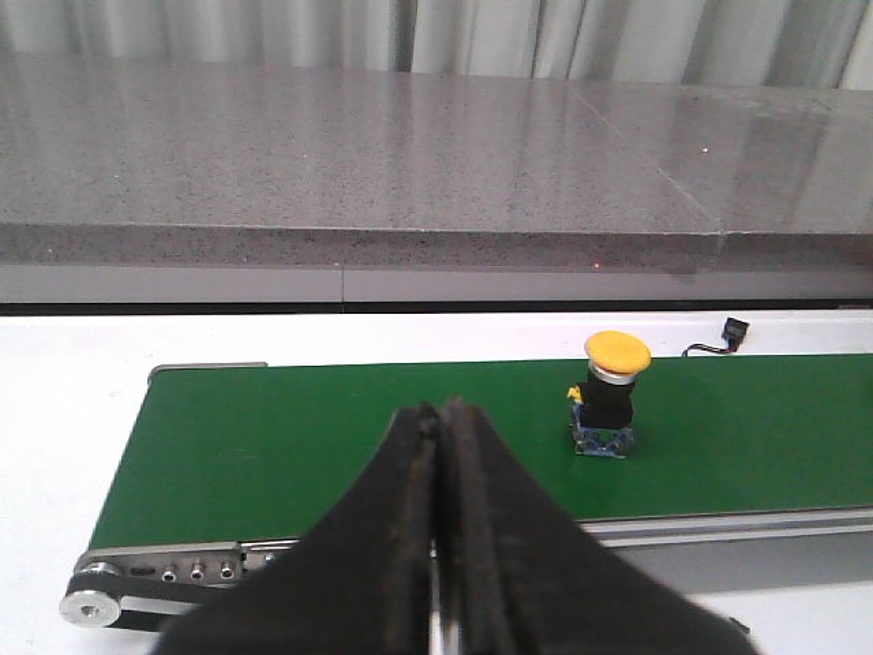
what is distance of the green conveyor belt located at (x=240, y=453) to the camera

It's 403 millimetres away.

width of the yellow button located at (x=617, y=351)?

roughly 38 millimetres

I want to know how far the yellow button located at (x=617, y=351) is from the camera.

Estimated at 400 millimetres.

